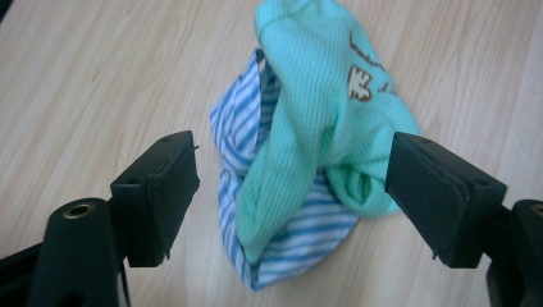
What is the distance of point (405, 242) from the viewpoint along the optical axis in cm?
17.0

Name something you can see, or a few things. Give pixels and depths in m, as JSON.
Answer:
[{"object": "blue-striped cloth", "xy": [247, 137], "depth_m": 0.172}]

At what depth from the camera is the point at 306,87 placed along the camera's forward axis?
0.14m

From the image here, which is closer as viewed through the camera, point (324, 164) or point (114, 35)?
point (324, 164)

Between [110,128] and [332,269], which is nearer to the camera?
[332,269]

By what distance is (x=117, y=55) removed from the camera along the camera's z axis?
0.27 m

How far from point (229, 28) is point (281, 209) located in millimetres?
174

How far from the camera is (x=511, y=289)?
0.06 meters

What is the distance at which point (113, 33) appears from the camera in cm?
27.7

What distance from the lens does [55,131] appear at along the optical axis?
0.27 m

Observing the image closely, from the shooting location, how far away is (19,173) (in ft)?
0.88

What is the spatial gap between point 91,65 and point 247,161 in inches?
8.52

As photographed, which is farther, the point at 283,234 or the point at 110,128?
the point at 110,128

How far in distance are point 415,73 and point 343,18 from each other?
2.51 inches

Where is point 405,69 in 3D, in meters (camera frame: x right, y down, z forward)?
(0.095, -0.060, 0.197)

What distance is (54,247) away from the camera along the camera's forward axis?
0.06m

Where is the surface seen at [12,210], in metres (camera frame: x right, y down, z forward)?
(-0.244, 0.053, 0.260)

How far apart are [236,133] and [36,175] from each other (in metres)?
0.22
